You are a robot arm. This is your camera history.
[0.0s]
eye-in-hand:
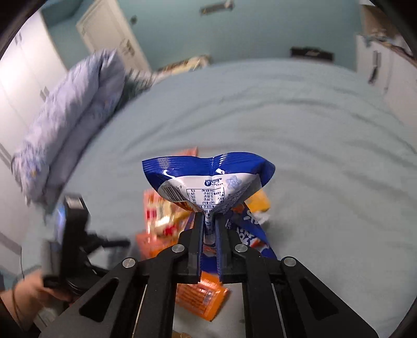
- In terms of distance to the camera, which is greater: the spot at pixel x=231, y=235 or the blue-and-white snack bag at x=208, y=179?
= blue-and-white snack bag at x=208, y=179
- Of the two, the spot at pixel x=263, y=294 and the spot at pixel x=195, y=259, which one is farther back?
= spot at pixel x=195, y=259
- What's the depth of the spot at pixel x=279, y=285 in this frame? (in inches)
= 2.4
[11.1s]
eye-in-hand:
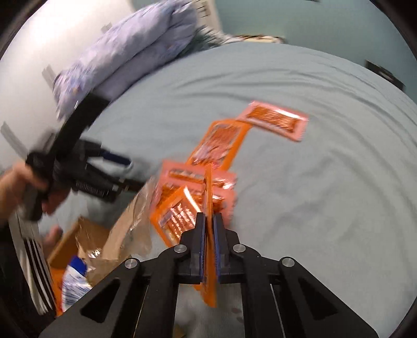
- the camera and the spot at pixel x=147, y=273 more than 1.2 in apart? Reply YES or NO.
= YES
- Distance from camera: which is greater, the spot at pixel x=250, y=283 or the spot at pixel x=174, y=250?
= spot at pixel x=174, y=250
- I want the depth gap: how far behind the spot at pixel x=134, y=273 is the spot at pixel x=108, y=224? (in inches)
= 6.7
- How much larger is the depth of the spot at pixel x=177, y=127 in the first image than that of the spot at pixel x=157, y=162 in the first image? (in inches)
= 12.1
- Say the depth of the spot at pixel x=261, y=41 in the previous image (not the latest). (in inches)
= 42.2
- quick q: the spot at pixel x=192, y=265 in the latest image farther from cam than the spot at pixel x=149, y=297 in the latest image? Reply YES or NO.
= YES
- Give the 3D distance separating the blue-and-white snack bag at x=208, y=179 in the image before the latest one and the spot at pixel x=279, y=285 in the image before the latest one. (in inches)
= 3.4
